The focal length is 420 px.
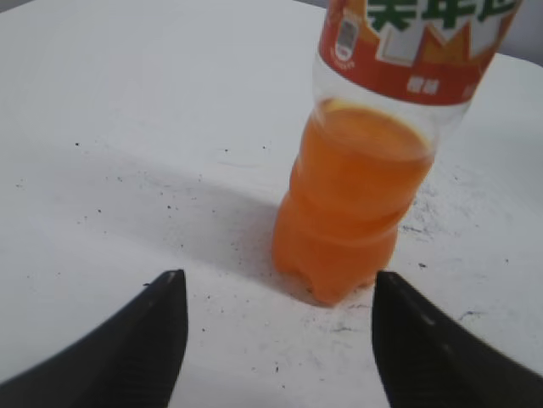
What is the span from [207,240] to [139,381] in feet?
0.46

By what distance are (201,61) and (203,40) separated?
48 mm

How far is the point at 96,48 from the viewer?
1.239 feet

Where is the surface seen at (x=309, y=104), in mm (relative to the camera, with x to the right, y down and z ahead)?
(32, -74, 358)

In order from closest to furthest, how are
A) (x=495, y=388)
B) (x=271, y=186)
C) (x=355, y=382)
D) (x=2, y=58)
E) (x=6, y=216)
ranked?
1. (x=495, y=388)
2. (x=355, y=382)
3. (x=6, y=216)
4. (x=271, y=186)
5. (x=2, y=58)

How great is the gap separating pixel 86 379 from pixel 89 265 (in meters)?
0.15

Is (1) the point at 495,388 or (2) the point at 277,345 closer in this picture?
(1) the point at 495,388

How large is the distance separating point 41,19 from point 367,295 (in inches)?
15.62

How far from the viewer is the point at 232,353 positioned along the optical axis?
7.03 inches

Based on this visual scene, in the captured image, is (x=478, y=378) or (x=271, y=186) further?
(x=271, y=186)

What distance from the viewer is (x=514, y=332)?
213 millimetres

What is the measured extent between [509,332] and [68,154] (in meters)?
0.27

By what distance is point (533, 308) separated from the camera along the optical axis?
0.23m

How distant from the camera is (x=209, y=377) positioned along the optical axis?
16.9 centimetres

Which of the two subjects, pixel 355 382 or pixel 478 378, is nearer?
pixel 478 378

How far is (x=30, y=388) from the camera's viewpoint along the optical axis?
0.07 meters

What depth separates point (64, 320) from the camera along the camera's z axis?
179mm

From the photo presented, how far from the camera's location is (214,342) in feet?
0.59

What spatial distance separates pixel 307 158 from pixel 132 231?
0.11 m

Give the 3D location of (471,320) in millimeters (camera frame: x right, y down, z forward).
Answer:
(102, 66, 215)

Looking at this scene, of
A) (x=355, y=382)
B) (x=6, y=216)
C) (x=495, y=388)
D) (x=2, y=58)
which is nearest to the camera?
(x=495, y=388)

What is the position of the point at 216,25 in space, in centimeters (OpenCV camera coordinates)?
(-6.0, -17.9, 45.8)

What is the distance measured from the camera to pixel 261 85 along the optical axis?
0.37m
